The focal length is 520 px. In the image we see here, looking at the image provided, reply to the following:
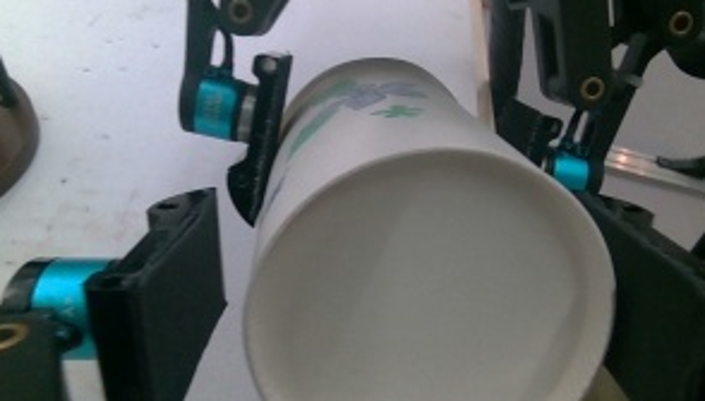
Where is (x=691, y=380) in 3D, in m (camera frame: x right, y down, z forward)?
(0.044, 0.024, 0.067)

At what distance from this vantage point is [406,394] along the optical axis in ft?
0.251

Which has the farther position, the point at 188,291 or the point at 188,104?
the point at 188,104

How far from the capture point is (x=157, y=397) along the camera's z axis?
0.072m

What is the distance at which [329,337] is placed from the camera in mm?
74

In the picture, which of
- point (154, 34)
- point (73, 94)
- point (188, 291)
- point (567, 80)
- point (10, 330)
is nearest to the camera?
point (10, 330)

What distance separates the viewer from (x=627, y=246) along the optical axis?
0.082 meters

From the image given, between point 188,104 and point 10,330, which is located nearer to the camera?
point 10,330

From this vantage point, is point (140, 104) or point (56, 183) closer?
point (56, 183)

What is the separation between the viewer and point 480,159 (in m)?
0.068

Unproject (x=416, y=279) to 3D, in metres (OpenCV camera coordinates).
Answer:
(0.009, 0.011, 0.073)

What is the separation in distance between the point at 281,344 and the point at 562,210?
43 millimetres

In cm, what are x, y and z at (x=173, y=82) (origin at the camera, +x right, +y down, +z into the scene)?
(-10.0, -6.6, 29.0)

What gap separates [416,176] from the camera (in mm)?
69

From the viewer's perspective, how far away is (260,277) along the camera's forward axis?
7.1 centimetres

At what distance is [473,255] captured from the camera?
0.073 m

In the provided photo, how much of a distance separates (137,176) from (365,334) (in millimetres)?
199

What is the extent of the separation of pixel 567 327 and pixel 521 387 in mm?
11

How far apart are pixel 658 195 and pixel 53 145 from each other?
1.175m

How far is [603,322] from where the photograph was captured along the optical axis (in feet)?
0.245

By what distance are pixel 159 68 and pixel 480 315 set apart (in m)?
0.273

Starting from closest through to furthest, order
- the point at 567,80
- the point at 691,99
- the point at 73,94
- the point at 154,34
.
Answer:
1. the point at 567,80
2. the point at 73,94
3. the point at 154,34
4. the point at 691,99
